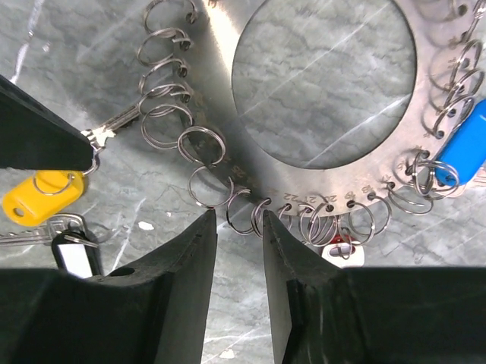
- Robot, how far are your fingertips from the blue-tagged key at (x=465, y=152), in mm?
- ~120 mm.
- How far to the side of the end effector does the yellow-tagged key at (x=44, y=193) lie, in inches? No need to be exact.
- Left by 4 in.
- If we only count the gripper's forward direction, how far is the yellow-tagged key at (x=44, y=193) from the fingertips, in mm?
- ~7 mm.
